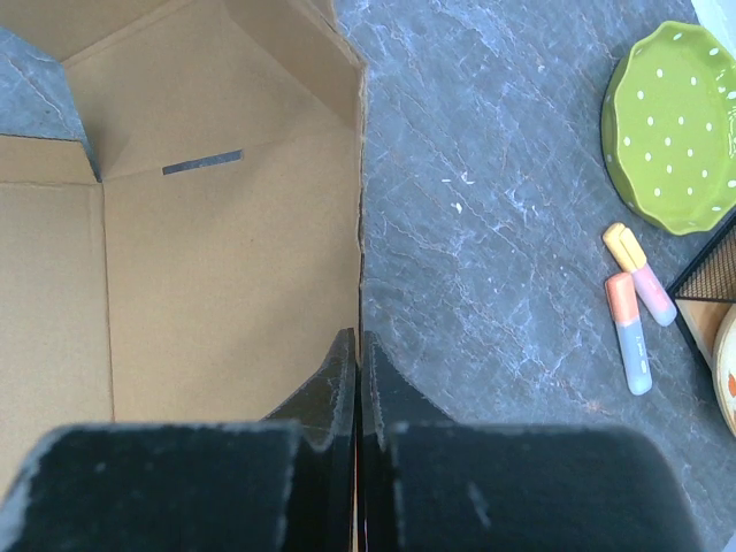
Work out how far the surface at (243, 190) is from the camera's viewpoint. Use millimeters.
About 203 mm.
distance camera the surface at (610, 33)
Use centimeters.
About 41 cm.
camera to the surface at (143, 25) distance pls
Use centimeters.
About 21 cm.
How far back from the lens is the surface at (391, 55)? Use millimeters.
About 327 mm.
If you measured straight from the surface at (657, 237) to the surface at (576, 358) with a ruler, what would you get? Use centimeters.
About 15 cm.
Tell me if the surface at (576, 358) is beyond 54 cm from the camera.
No.
